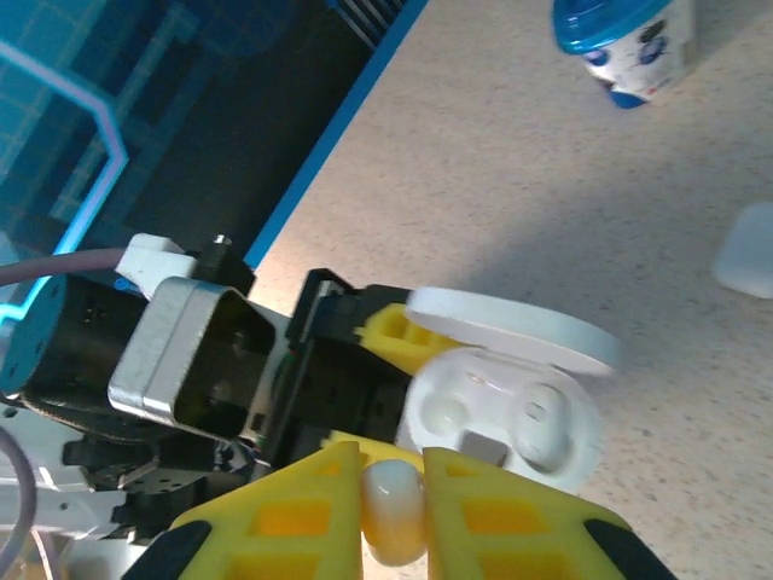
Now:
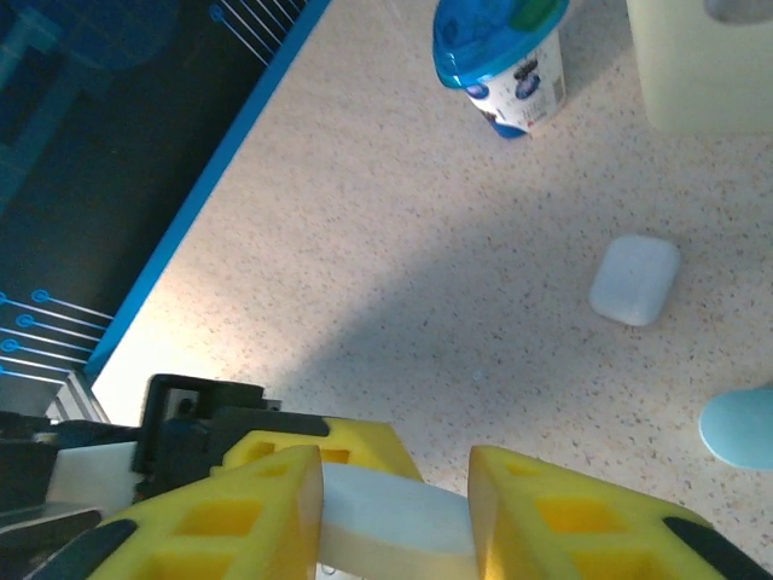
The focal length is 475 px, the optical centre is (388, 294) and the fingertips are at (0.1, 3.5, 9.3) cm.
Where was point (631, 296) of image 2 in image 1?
[761, 267]
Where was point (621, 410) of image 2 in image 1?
[744, 386]
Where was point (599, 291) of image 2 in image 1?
[724, 263]
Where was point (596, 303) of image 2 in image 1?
[719, 275]
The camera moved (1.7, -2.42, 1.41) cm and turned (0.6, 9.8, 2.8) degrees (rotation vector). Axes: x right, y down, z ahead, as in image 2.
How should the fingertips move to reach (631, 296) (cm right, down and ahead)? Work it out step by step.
Match in image 1: (761, 267)
Lens distortion: small
Without the rotation = (761, 267) rotated by (-0.6, -9.8, -2.8) degrees = (643, 260)
Disparity in y = 260 - 296 = -36 px
Pixels from centre = 260 - 294 = -34 px
Depth = (focal length * move down - pixels from centre * move ahead) / disparity = (475 * (-2.42) - (-34) * 1.41) / (-36) = (-1149.5 - (-47.94)) / (-36) = -1101.56 / (-36) = 30.6 cm
Right of the camera = (x - centre x) * depth / focal length = (631 - 388) * 30.6 / 475 = 15.7 cm
Down from the camera = (y - centre y) * depth / focal length = (296 - 294) * 30.6 / 475 = 0.1 cm
Offset = (right, down, depth) - fingertips = (15.7, 0.1, 30.6) - (0.1, 3.5, 9.3) = (15.6, -3.4, 21.3) cm
Between the fingers? no
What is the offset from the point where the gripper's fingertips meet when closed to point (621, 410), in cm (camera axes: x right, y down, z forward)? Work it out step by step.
Match in image 1: (744, 386)
Lens distortion: small
Without the rotation = (744, 386) rotated by (-0.6, -9.8, -2.8) degrees = (635, 368)
Disparity in y = 368 - 410 = -42 px
Pixels from centre = 368 - 294 = 74 px
Depth = (focal length * move down - pixels from centre * move ahead) / disparity = (475 * (-2.42) - 74 * 1.41) / (-42) = (-1149.5 - 104.34) / (-42) = -1253.84 / (-42) = 29.9 cm
Right of the camera: about 14.8 cm
Down from the camera: about 7.3 cm
Offset = (right, down, depth) - fingertips = (14.8, 7.3, 29.9) - (0.1, 3.5, 9.3) = (14.7, 3.8, 20.6) cm
Between the fingers? no
